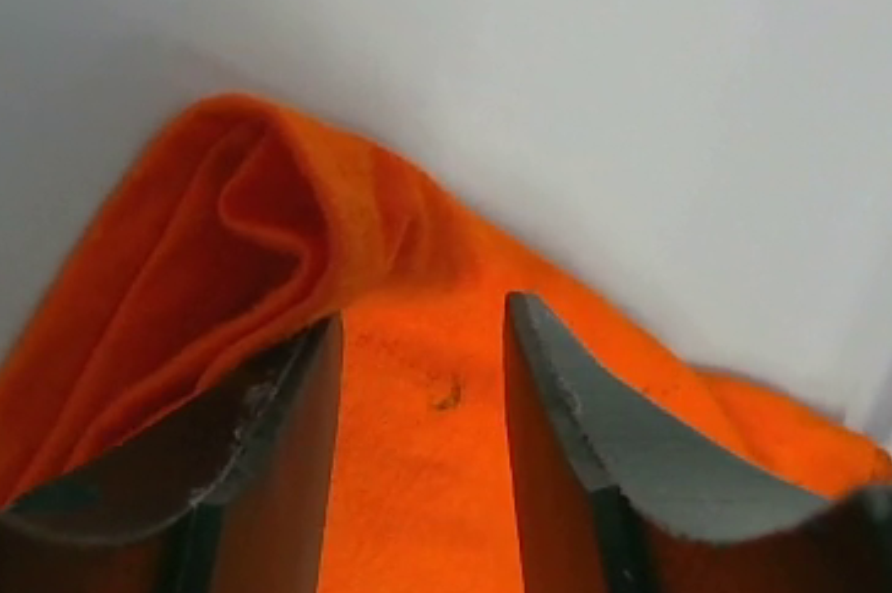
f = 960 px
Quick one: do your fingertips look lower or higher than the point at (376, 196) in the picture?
lower
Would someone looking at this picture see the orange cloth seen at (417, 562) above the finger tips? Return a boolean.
false
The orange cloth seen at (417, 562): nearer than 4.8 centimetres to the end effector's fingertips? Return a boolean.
false
